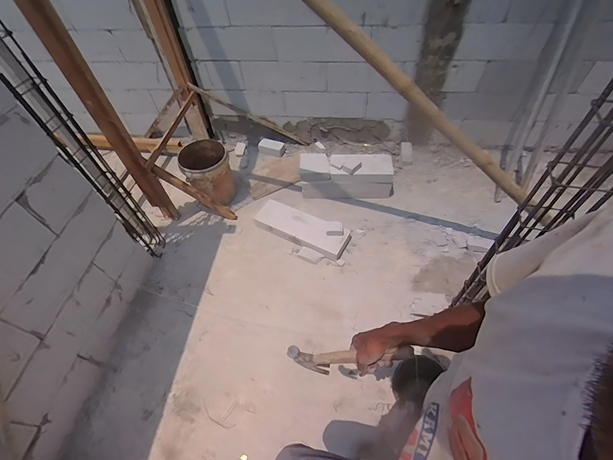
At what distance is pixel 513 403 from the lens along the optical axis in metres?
0.220

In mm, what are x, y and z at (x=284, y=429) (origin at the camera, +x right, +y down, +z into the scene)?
(-93, 833, 1235)

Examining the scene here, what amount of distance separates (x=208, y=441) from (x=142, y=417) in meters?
0.319

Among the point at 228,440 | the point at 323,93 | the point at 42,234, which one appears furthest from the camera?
the point at 323,93

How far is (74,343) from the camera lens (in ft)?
4.035

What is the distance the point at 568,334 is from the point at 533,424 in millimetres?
65

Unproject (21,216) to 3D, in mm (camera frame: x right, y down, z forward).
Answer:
(-964, -45, 1001)

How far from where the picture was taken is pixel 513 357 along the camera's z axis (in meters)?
0.235

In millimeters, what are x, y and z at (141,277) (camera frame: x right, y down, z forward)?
(-890, 253, 1593)

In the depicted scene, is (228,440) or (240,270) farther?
(240,270)

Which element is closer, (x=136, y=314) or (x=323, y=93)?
(x=136, y=314)

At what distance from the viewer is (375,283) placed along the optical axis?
1.580 metres

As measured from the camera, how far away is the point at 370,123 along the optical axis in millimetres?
2024

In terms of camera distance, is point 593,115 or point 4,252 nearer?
point 593,115

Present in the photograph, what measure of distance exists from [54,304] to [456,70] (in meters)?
2.229

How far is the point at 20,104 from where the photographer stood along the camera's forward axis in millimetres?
948

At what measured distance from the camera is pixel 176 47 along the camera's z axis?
1.959 m

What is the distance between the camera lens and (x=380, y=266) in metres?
1.629

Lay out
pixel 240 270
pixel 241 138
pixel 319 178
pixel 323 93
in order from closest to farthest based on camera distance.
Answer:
pixel 240 270, pixel 319 178, pixel 323 93, pixel 241 138

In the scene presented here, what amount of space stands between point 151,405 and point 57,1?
2466 mm

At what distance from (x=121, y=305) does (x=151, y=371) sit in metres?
0.354

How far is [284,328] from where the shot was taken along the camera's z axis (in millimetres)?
1483

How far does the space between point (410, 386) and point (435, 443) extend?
1005 mm
